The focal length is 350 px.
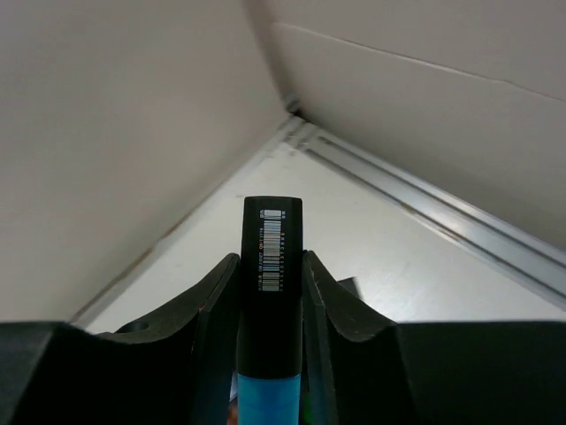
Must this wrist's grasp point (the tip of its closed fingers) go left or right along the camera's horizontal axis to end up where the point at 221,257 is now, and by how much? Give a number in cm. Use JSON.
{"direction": "left", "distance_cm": 7.9}

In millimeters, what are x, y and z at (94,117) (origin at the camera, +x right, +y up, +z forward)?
(-215, 110, 390)

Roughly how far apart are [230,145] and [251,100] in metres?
0.074

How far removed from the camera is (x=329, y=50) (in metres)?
0.414

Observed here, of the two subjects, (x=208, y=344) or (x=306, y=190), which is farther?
(x=306, y=190)

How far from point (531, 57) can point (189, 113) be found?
1.227ft

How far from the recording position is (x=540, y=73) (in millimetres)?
255

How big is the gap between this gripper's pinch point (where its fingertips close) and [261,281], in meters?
0.016

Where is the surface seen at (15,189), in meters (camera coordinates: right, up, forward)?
(-0.292, 0.027, 0.374)

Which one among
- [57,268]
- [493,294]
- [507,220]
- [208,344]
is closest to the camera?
[208,344]

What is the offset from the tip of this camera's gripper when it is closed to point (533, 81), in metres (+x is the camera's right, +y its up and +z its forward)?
(0.195, 0.120, 0.114)

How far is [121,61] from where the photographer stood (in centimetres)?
38.1

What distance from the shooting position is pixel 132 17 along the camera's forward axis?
1.202ft

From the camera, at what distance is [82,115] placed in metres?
0.382

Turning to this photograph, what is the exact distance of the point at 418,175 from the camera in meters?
0.461

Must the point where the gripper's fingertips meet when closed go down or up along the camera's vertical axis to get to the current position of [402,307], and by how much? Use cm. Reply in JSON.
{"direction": "down", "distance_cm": 7.7}

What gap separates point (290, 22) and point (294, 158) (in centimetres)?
17.9

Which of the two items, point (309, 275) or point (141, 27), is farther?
point (141, 27)

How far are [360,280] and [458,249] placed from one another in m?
0.111

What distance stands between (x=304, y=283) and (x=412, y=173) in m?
0.397

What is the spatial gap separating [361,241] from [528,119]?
20.3cm

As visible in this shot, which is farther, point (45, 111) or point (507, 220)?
point (507, 220)

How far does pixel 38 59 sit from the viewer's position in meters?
0.333

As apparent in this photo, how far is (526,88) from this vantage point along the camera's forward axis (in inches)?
10.65

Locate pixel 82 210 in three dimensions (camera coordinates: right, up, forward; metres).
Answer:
(-0.253, 0.006, 0.434)

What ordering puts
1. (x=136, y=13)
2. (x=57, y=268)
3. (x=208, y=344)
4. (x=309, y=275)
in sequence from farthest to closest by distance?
(x=57, y=268)
(x=136, y=13)
(x=309, y=275)
(x=208, y=344)

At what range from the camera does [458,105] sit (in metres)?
0.333
